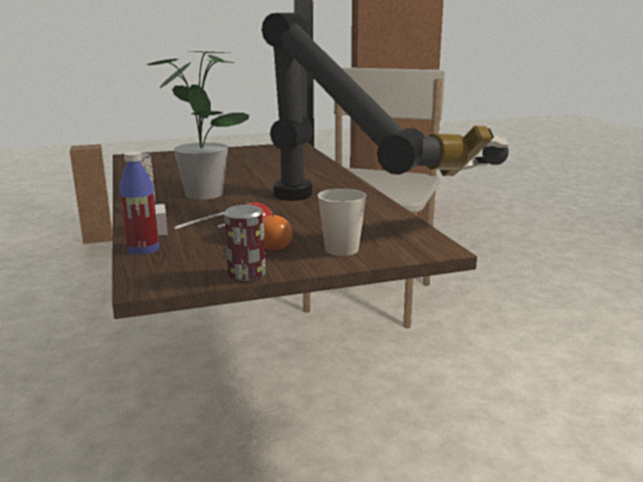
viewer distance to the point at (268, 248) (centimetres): 119
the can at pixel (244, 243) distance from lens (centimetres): 104
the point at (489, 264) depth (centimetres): 273
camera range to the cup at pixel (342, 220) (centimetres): 115
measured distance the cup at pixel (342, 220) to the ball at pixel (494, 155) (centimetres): 37
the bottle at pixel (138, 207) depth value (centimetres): 116
